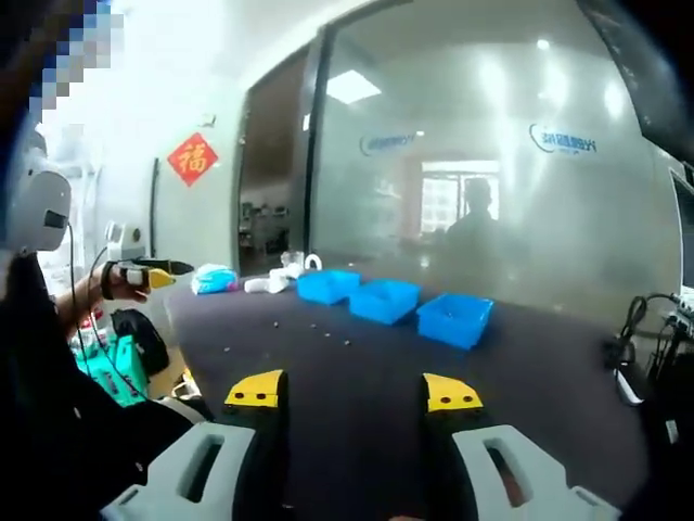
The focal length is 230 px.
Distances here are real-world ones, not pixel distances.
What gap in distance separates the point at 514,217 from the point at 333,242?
737 millimetres

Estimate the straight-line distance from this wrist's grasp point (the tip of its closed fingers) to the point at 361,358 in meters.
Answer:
0.22

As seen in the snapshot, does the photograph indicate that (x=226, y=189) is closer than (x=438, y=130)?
No

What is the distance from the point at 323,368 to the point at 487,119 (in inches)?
31.73

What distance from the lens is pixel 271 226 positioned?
4.662ft

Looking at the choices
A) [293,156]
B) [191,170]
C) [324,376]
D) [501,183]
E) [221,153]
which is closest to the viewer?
[324,376]

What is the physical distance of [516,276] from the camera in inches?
22.75

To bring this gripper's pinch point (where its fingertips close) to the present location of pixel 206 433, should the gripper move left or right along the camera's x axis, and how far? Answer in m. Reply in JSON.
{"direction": "left", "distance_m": 0.059}

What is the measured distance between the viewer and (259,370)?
0.911ft

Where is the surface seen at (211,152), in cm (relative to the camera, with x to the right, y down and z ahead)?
(-115.5, -90.9, 137.0)

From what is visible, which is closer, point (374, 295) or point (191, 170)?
point (374, 295)

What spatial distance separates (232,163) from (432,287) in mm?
1744

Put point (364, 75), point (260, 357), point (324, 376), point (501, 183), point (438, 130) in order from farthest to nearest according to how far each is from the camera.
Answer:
point (364, 75)
point (438, 130)
point (501, 183)
point (260, 357)
point (324, 376)

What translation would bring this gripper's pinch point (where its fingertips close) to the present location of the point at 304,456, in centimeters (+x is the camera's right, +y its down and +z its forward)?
(-6.1, 11.6, 2.5)

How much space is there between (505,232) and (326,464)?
698 millimetres

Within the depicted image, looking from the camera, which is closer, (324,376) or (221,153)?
(324,376)

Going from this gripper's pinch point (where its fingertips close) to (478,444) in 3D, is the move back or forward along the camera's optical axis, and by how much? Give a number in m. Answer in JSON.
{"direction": "back", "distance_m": 0.082}

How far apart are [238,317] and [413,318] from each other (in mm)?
387

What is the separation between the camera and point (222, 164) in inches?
57.69

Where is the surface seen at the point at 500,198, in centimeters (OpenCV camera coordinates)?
(42.6, -21.0, 57.5)

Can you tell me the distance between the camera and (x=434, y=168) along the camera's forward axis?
689 mm

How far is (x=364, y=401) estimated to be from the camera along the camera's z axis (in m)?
0.24

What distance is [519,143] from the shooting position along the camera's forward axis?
1.624 feet

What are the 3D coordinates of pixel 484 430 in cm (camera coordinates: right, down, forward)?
(4.1, 5.3, 5.2)

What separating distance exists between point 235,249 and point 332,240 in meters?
1.12

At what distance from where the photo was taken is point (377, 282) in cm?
61.0

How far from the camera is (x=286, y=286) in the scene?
65.1 centimetres
